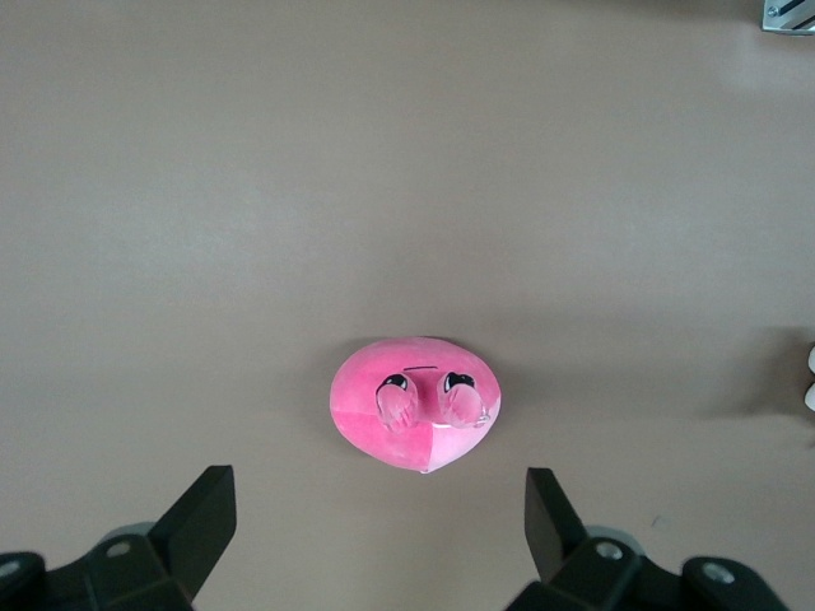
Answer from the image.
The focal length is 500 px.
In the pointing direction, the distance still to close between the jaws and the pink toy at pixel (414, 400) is 29.7 cm.
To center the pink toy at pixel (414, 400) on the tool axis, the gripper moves 1.3 cm right and 4.8 cm down.
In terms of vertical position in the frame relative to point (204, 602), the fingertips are further up.
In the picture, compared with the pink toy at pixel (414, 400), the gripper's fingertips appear lower.
